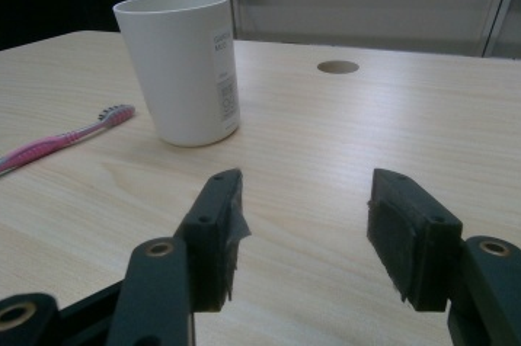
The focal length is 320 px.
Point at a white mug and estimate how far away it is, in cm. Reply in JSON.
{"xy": [182, 67], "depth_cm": 20.4}
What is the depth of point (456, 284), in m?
0.070
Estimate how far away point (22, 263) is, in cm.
16.1
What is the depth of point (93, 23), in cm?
133.5
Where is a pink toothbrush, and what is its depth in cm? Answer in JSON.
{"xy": [47, 146], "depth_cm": 24.3}
